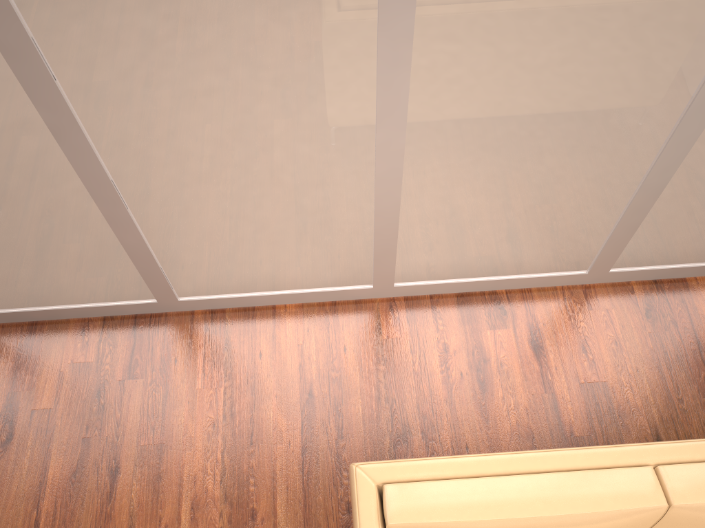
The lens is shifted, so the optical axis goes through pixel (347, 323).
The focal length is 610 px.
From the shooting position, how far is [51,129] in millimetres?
1889

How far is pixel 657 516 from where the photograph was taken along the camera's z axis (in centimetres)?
174

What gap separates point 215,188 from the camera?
7.19 feet

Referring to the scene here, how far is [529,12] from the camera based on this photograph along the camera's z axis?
1.64 meters

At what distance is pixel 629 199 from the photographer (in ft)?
7.87

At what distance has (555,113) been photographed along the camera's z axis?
1.97 metres

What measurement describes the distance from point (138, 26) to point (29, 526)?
2033 millimetres

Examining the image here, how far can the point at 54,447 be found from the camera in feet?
8.81

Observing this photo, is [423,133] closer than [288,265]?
Yes

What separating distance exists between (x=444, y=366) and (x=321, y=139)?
1258 millimetres

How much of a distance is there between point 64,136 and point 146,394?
127 centimetres

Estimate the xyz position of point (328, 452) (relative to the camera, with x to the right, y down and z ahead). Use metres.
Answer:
(-0.08, 0.56, 2.64)

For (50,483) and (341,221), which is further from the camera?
(50,483)

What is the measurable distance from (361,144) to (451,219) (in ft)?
1.90

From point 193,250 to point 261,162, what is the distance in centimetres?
61

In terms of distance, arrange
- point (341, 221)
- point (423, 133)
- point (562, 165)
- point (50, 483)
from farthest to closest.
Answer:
point (50, 483) > point (341, 221) > point (562, 165) > point (423, 133)

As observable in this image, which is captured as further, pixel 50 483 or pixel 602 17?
pixel 50 483

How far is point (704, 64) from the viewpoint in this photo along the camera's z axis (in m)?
1.83

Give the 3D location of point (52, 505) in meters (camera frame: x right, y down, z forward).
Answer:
(-1.25, 0.77, 2.57)

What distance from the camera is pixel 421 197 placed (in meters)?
2.31

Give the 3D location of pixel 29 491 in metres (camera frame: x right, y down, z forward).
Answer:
(-1.36, 0.72, 2.60)

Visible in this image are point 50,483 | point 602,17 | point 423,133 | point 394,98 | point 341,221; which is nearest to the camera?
point 602,17

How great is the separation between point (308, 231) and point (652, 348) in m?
1.69
